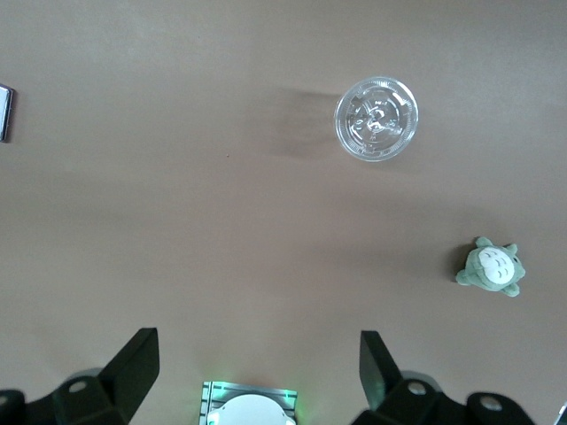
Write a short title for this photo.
Robot gripper above a tabletop
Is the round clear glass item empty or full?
It looks empty.
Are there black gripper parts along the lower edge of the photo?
Yes, on both sides.
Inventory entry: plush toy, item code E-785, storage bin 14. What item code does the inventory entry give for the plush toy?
The plush toy's item code is E-785.
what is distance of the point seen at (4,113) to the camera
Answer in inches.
20.6 inches
